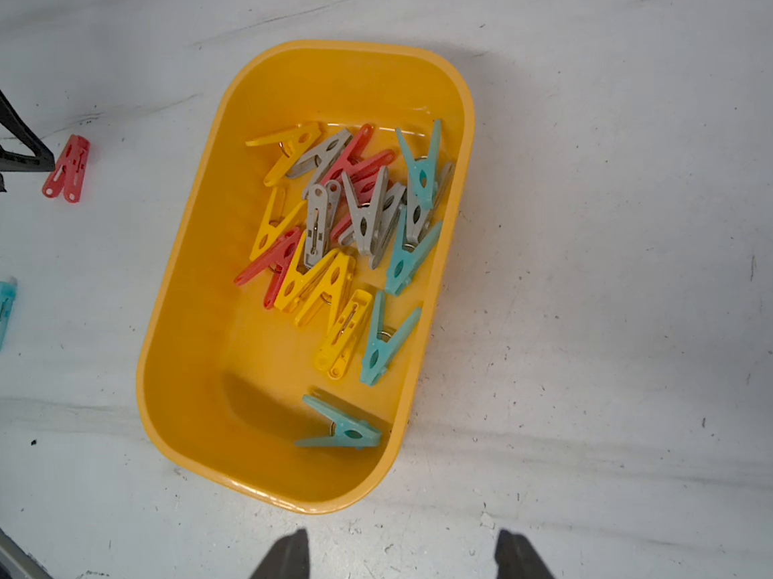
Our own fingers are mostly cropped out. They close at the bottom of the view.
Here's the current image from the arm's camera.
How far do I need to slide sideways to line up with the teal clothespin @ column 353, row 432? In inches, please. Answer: 1.3 in left
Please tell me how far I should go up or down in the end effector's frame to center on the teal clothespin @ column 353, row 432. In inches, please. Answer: 4.2 in down
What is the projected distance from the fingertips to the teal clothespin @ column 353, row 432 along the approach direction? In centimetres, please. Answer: 15.6 cm
